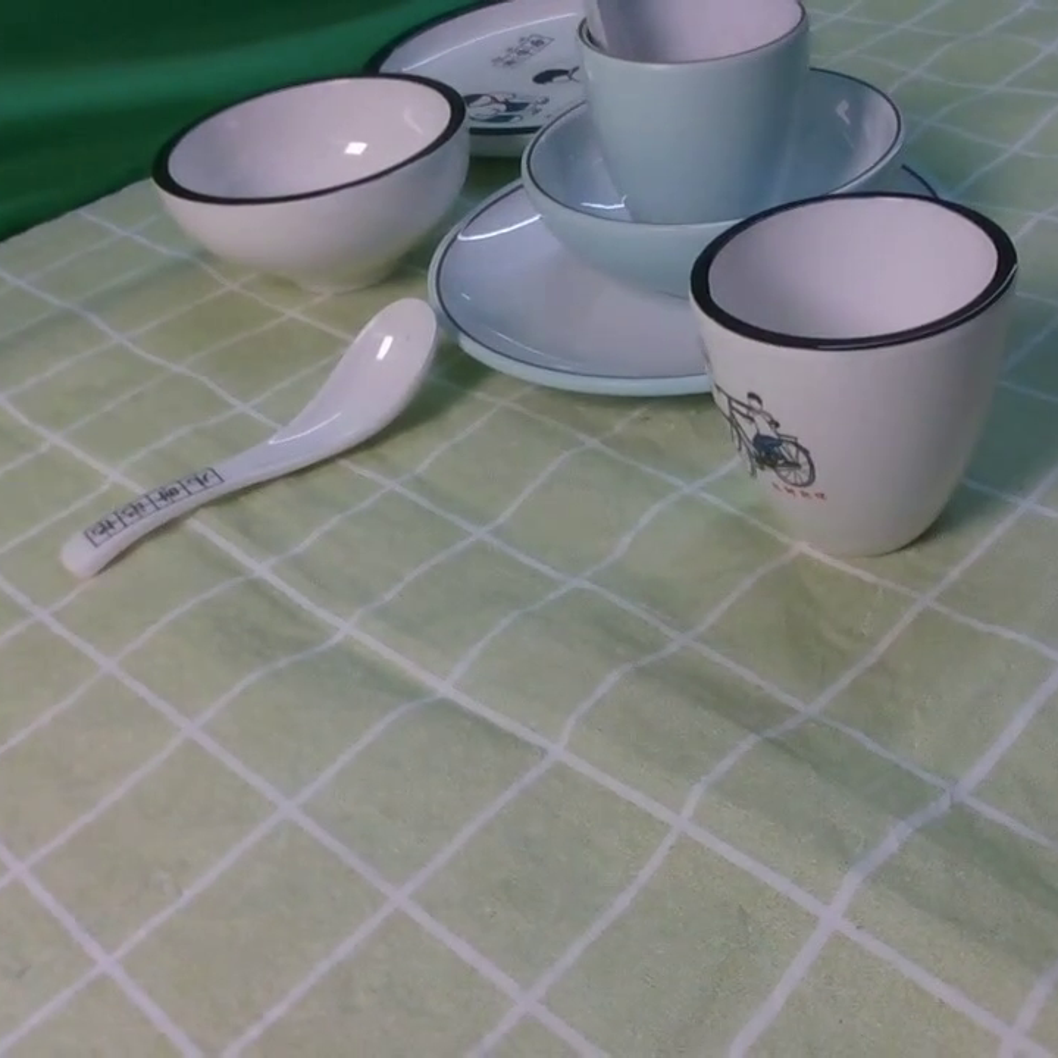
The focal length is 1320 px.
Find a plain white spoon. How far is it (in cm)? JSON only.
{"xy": [375, 379], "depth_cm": 41.8}
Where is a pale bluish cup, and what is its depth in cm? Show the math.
Position in the image: (695, 119)
Endpoints: (596, 126), (798, 106)
Size in the image = √((798 - 596)² + (126 - 106)²) = 203 px
Physical size ≈ 6.5 cm
Distance from the camera = focal length · physical size / size in the image = 1320 · 6.5 / 203 = 42.3 cm
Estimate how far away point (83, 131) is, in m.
0.580
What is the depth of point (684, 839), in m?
0.285
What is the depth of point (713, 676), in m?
0.322
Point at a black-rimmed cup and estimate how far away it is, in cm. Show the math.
Position in the image: (853, 288)
Endpoints: (815, 545), (865, 193)
Size in the image = √((865 - 815)² + (545 - 193)²) = 356 px
Physical size ≈ 9.2 cm
Distance from the camera = focal length · physical size / size in the image = 1320 · 9.2 / 356 = 34.1 cm
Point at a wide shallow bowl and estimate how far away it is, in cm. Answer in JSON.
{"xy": [337, 141], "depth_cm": 52.3}
